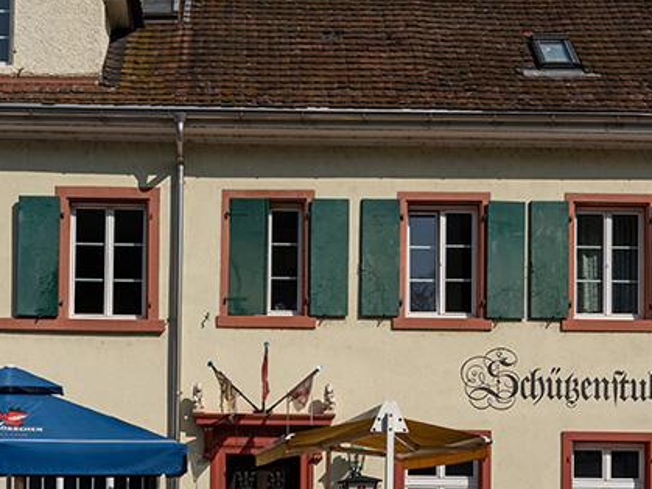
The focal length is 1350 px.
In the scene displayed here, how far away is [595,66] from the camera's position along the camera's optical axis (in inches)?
600

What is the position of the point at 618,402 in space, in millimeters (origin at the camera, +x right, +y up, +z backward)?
(3034, -1645, -14196)

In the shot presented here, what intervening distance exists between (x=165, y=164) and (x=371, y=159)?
2.17m

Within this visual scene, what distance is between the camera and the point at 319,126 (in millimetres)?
13987

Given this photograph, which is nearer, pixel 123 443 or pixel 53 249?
pixel 123 443

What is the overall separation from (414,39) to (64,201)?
14.8ft

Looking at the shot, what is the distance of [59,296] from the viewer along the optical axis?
1381cm

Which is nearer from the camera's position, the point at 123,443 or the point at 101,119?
the point at 123,443

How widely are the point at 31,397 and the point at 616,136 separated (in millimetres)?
6912

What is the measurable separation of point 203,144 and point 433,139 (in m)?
2.42

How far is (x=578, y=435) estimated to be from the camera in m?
14.1

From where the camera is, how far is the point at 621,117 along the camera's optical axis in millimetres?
14086

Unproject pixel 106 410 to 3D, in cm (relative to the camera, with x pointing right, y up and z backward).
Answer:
(-226, -171, -1371)

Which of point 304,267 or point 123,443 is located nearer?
point 123,443

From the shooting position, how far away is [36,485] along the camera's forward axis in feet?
45.4

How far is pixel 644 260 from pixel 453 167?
2252 mm

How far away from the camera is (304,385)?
13809 mm

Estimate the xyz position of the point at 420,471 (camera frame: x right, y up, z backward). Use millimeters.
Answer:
(988, -2366, -14117)

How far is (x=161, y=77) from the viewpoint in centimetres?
1457

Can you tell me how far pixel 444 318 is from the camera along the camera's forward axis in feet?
46.5

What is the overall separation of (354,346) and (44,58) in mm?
4521
